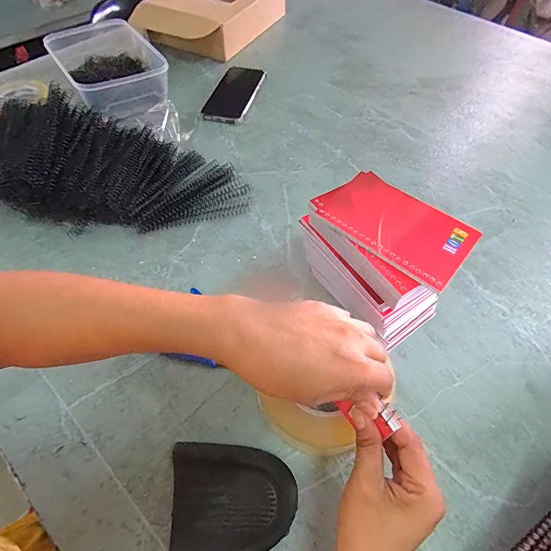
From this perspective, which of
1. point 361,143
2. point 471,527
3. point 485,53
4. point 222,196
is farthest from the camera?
point 485,53

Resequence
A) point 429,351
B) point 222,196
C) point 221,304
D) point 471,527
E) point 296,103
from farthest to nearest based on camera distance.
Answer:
1. point 296,103
2. point 222,196
3. point 429,351
4. point 471,527
5. point 221,304

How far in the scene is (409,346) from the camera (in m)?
0.42

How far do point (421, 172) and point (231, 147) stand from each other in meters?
0.32

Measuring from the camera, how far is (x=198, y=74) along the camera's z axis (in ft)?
2.58

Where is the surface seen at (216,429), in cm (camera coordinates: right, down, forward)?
(-6.0, 15.6, 38.4)

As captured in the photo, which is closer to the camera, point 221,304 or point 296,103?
point 221,304

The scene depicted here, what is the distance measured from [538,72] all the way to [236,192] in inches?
30.67

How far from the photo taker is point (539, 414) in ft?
1.26

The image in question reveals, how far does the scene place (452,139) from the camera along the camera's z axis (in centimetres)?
65.3

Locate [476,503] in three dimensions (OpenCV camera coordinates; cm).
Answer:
(18.4, 20.8, 33.9)

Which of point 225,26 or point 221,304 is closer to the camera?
point 221,304

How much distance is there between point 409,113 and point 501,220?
292 mm

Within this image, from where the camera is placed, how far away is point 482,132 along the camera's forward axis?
0.67m

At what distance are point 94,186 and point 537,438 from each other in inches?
23.38

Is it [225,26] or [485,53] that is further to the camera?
[485,53]

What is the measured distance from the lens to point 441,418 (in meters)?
0.38

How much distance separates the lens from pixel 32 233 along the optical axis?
53.8 centimetres

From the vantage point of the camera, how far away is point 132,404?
39.5 cm

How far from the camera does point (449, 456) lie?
36.3 cm

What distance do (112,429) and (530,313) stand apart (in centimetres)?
49.4

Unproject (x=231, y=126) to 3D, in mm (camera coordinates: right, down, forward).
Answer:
(-78, -264, 659)

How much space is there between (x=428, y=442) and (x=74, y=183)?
0.52 m
